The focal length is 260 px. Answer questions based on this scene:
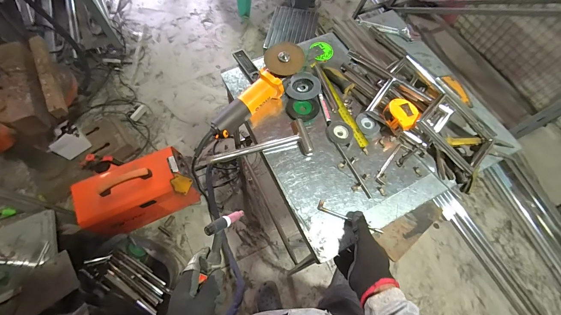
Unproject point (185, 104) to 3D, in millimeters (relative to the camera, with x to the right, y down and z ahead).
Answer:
(-653, -365, 1754)

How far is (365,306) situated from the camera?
413 millimetres

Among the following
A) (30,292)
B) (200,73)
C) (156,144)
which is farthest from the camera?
(200,73)

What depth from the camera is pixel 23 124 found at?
0.945 meters

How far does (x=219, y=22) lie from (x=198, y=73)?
572 millimetres

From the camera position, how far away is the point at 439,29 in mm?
2059

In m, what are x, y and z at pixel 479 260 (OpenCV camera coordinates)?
(1.096, 0.568, 1.407)

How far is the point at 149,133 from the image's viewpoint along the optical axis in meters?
1.651

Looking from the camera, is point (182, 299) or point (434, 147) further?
point (434, 147)

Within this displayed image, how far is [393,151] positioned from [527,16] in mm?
1984

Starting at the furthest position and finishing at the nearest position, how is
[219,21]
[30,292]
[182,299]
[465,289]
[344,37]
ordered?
1. [219,21]
2. [465,289]
3. [30,292]
4. [344,37]
5. [182,299]

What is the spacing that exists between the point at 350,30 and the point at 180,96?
4.429 feet

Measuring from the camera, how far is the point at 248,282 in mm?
1302

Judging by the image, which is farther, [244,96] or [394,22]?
[394,22]

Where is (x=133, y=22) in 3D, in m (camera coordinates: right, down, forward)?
(-1.189, -1.095, 2.069)

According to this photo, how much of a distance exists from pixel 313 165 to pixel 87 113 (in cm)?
176.0

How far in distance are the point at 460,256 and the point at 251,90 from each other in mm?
1511

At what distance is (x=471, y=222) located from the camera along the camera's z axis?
149.3 centimetres

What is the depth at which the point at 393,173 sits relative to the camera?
0.604m

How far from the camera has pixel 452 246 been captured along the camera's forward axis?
1431 millimetres

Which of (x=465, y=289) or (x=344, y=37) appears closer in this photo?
(x=344, y=37)

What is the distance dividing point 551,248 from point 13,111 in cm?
268.8

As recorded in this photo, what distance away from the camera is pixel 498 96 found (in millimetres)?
1853
